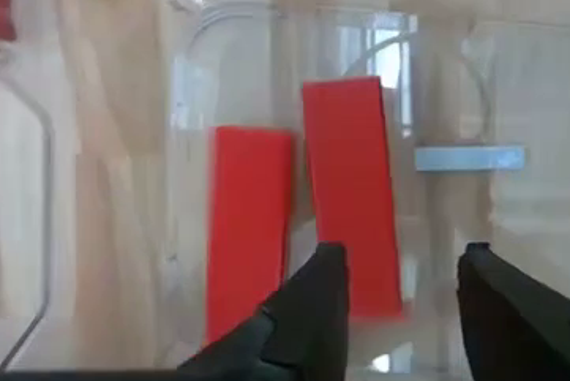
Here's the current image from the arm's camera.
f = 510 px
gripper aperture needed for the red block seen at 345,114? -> 30 mm
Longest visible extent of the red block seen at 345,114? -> 91 mm
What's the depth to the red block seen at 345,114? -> 190 mm
